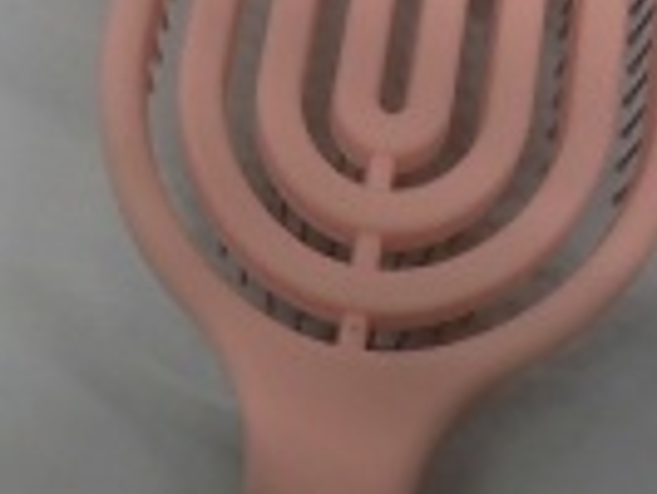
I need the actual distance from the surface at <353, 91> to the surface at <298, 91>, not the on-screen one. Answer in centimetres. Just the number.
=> 0.7
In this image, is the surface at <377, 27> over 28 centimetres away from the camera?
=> no
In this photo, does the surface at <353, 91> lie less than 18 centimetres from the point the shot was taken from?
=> yes
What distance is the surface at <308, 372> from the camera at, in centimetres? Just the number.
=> 12.9
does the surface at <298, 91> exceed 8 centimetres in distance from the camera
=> yes
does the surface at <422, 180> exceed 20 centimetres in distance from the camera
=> no
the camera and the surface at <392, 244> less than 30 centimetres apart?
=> yes
